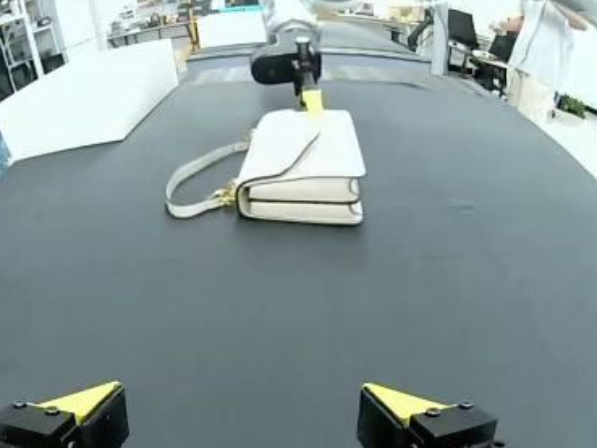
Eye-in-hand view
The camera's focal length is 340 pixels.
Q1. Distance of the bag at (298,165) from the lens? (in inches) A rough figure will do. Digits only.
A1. 15

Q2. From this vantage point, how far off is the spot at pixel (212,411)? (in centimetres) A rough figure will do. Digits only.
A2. 21

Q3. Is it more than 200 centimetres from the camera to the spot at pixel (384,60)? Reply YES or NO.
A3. NO.

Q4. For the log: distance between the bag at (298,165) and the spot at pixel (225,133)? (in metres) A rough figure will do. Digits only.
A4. 0.26

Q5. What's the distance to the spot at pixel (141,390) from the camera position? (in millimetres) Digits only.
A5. 217

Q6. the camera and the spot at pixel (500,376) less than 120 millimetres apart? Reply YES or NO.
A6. NO.

